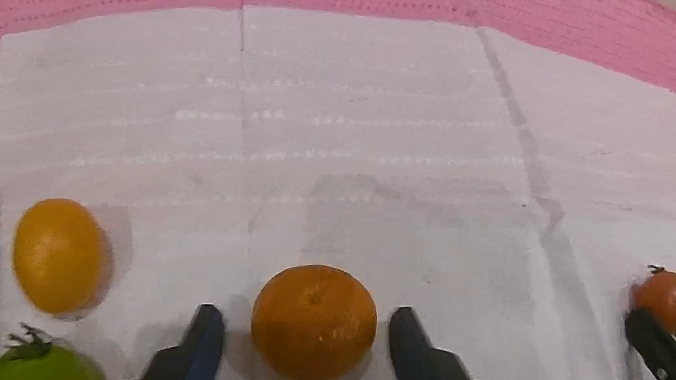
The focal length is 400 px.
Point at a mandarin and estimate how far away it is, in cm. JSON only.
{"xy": [314, 323], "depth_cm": 10.7}
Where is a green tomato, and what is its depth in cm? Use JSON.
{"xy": [46, 378], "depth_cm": 8.9}
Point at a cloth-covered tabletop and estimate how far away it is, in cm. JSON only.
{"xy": [367, 134], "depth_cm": 16.9}
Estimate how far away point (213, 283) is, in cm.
13.6
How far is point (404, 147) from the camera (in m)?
0.169
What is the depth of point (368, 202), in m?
0.156
